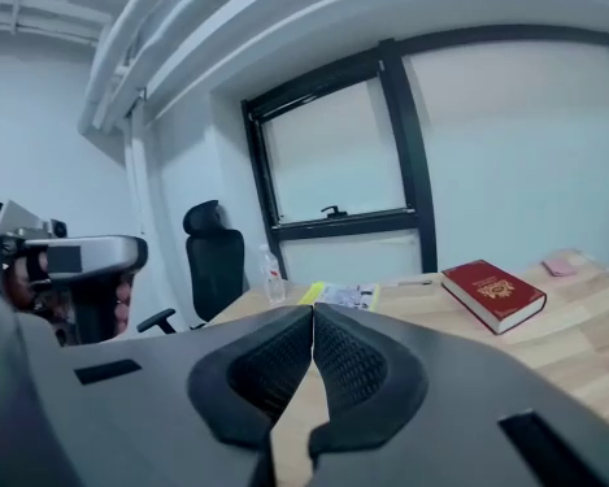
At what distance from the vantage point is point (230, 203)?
1033mm

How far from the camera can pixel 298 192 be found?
118.5 centimetres

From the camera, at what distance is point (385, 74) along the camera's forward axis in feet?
2.27

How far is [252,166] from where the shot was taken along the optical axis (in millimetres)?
1162

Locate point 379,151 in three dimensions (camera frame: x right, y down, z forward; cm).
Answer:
(39.1, -46.9, 89.0)

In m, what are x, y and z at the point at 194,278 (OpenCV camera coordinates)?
(-0.673, 0.231, 1.135)

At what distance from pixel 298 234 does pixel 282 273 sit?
33.9 cm

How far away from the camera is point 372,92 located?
30.95 inches

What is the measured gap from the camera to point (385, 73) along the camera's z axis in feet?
2.26

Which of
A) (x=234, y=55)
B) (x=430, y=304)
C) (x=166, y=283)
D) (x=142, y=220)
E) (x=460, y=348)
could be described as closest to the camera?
(x=460, y=348)

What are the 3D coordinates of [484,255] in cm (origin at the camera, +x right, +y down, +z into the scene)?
(94.9, 10.3, 81.7)

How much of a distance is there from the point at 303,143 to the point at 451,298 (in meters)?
1.04

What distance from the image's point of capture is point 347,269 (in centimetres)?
120.9

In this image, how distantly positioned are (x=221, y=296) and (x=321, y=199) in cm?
78.0

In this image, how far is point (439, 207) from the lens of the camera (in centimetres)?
85.0

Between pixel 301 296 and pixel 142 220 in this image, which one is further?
pixel 142 220

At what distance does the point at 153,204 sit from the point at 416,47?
1.92 m

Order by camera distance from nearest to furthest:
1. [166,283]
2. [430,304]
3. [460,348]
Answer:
[460,348] → [430,304] → [166,283]

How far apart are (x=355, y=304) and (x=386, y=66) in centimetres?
105.0

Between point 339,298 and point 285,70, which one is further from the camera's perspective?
point 285,70

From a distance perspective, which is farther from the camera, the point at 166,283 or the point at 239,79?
the point at 166,283

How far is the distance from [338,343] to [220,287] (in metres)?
1.05

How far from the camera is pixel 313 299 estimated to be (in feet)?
2.30
